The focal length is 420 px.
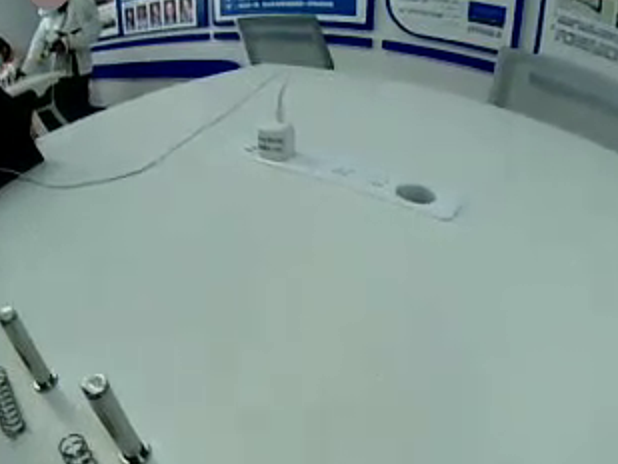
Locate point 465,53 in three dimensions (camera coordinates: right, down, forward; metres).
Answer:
(0.752, -0.925, 1.877)

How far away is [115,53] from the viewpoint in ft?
11.442

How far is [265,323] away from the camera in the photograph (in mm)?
257

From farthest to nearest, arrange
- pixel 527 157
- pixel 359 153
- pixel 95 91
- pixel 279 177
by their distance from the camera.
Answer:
pixel 95 91 > pixel 527 157 > pixel 359 153 > pixel 279 177

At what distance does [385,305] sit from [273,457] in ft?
0.428

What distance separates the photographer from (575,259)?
0.335m

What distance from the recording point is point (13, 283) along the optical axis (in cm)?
29.6

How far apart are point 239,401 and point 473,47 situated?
2.097 m

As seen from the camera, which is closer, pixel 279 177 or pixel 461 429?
pixel 461 429

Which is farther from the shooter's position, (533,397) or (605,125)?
(605,125)

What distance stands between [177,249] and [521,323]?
0.265 m

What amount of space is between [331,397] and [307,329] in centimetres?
5.4

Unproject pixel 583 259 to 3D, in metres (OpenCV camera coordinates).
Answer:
(0.255, 0.012, 0.336)

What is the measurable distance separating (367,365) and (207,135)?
44.8 cm

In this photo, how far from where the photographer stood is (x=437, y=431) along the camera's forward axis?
0.189m

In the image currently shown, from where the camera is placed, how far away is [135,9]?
309.7 cm

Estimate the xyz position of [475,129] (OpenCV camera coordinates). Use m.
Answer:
(0.274, -0.184, 0.662)

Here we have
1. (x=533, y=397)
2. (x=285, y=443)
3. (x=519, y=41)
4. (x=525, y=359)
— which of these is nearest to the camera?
(x=285, y=443)

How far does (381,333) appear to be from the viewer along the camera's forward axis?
0.250 metres

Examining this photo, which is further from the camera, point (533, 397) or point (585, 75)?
point (585, 75)

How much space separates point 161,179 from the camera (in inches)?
17.86

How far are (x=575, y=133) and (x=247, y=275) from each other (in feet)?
2.694

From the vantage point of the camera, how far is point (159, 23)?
3.007 m
